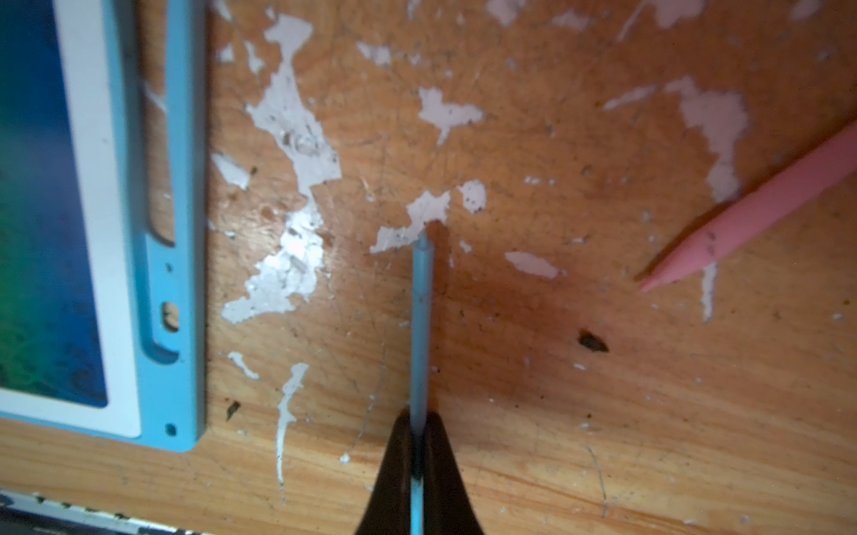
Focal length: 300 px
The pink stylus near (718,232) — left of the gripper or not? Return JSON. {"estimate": false}
